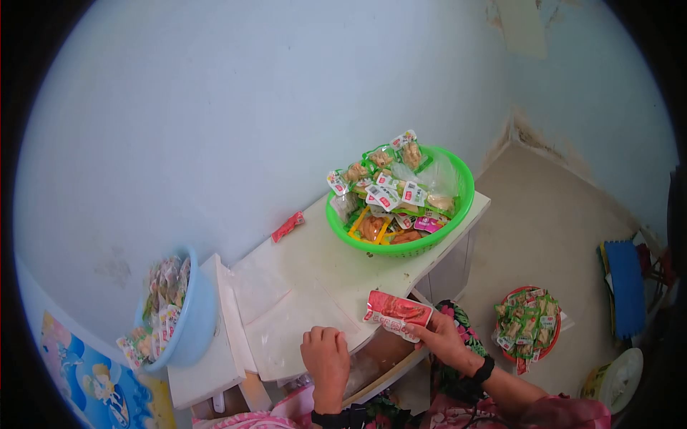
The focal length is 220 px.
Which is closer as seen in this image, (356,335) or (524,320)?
(356,335)

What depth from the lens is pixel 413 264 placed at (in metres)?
0.48

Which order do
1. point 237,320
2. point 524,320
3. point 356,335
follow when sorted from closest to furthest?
point 356,335 → point 237,320 → point 524,320

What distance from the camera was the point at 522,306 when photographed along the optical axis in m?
0.69

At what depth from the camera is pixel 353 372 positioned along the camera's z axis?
469 mm

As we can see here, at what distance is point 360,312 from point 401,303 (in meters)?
0.10

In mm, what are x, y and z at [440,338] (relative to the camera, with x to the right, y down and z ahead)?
(156, 203, 323)

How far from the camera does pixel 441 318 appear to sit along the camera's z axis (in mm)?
343

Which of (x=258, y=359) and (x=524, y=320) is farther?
(x=524, y=320)

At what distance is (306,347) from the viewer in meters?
0.37

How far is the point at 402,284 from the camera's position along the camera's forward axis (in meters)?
0.46

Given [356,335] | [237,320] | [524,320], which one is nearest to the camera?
[356,335]

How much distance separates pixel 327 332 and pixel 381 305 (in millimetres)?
121

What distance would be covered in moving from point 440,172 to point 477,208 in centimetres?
14.0

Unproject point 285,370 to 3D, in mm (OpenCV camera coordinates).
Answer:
(-147, 337, 401)

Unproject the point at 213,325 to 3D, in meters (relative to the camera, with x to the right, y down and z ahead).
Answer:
(-0.333, 0.252, 0.415)

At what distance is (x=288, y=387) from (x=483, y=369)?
44.8 cm

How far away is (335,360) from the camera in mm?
332

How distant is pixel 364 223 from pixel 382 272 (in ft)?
0.40

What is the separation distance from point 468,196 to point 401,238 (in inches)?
6.57

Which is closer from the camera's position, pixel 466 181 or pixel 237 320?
pixel 466 181

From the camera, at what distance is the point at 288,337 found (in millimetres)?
449

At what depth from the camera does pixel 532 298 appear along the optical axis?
0.68m
